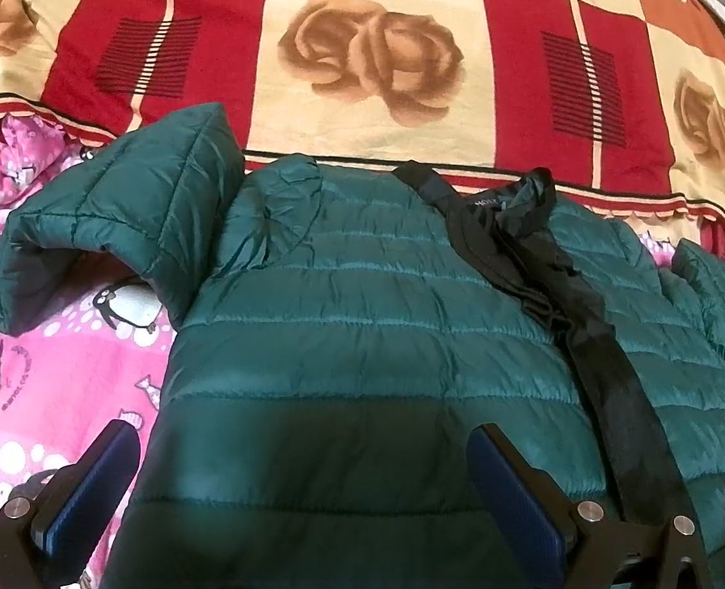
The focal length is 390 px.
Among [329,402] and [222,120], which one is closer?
[329,402]

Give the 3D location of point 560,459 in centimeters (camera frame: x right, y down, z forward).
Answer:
(8.6, 6.7, 14.1)

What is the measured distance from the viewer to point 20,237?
0.14 metres

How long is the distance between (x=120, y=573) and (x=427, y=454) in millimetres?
120

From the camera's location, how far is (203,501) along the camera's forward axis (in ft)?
0.37

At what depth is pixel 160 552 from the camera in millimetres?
96

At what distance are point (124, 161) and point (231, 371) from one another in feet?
0.44

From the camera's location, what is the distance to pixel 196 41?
0.38 meters

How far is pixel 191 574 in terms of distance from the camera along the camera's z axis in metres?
0.09

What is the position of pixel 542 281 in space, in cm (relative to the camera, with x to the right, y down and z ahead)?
(13.0, -1.1, 26.2)

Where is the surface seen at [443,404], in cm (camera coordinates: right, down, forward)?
(3.5, 4.5, 15.9)

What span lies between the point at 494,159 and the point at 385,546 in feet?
1.33

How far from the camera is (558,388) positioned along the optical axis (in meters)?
0.17

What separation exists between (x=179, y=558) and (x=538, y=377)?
0.17 metres

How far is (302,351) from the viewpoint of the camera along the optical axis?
172mm

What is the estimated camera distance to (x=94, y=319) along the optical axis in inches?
7.68

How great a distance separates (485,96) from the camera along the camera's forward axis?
1.294 ft

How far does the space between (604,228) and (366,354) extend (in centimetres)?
35.3

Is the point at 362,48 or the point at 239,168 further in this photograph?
the point at 362,48

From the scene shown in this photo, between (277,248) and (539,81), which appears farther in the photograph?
(539,81)

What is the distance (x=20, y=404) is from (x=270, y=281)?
15.8 cm

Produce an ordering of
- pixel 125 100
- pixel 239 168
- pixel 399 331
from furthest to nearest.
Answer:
1. pixel 125 100
2. pixel 239 168
3. pixel 399 331

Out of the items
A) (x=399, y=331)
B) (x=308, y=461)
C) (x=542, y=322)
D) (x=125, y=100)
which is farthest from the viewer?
(x=125, y=100)
